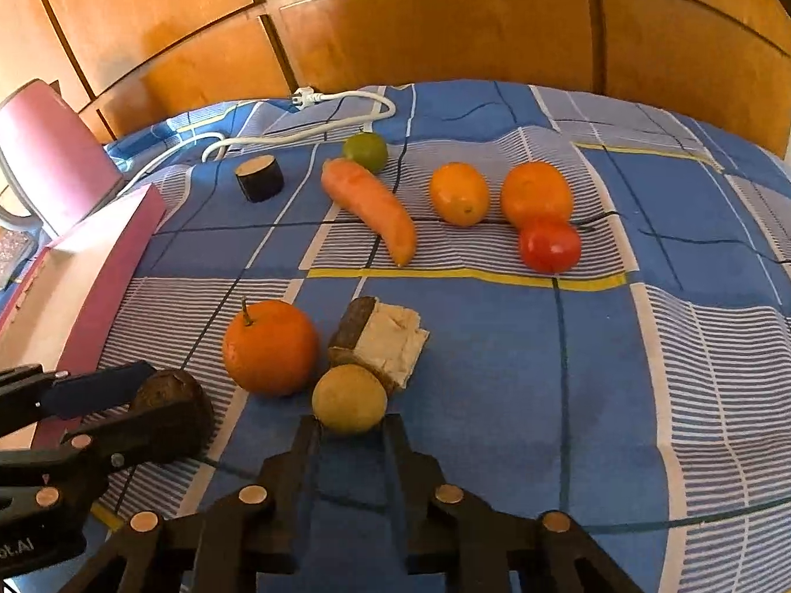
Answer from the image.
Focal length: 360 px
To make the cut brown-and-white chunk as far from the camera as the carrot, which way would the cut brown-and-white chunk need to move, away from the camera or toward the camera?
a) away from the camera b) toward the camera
a)

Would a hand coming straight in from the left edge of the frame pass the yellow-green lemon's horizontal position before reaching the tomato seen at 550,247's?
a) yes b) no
a)

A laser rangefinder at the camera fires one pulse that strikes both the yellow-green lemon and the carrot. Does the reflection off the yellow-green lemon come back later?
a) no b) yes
a)

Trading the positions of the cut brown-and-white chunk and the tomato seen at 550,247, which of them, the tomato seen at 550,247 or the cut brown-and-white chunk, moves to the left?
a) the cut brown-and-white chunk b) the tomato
b)

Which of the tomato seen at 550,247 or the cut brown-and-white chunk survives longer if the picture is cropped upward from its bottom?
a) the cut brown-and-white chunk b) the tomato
b)

